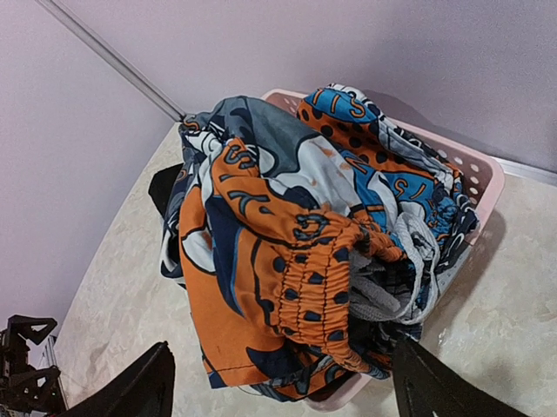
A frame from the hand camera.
> Compared with the right side of the image, does the left side show more or less of the pale pink perforated plastic basket seen at (484, 175)?
A. more
B. less
B
> Which way should the pale pink perforated plastic basket seen at (484, 175) be pushed to move it toward the middle of the photo, right or left?
A. right
B. left
B
